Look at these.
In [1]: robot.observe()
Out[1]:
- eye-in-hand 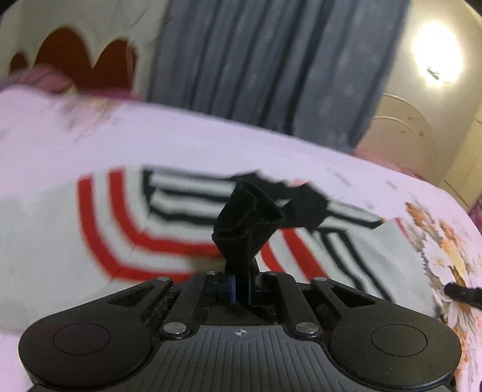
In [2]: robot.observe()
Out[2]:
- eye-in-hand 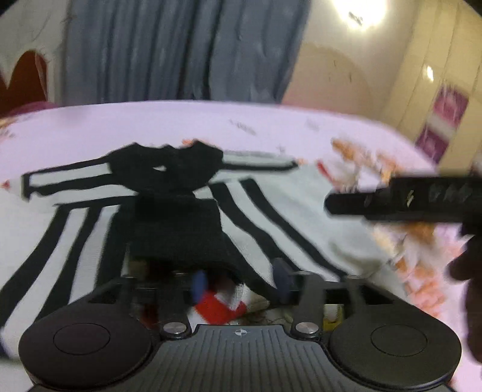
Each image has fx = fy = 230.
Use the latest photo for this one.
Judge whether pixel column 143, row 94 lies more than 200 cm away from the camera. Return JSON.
{"estimate": false}
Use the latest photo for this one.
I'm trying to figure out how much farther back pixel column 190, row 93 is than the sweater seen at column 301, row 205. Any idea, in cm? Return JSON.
{"estimate_cm": 106.0}
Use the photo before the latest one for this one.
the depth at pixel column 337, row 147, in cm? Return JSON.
{"estimate_cm": 155.5}
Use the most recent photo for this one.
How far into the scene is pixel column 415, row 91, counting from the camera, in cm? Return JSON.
{"estimate_cm": 184.3}
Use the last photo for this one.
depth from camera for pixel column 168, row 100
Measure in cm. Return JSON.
{"estimate_cm": 129.9}
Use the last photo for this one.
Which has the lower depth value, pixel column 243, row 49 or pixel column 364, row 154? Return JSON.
{"estimate": "pixel column 364, row 154"}
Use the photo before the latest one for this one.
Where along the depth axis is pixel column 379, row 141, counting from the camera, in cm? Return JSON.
{"estimate_cm": 160.6}
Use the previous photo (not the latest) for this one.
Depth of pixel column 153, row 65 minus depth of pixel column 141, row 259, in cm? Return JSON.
{"estimate_cm": 96.1}
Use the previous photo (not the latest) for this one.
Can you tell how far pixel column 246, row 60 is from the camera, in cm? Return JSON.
{"estimate_cm": 119.1}
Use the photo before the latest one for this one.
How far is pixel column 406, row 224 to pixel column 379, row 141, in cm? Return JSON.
{"estimate_cm": 160.2}
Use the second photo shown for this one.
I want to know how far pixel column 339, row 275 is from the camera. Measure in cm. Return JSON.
{"estimate_cm": 19.1}
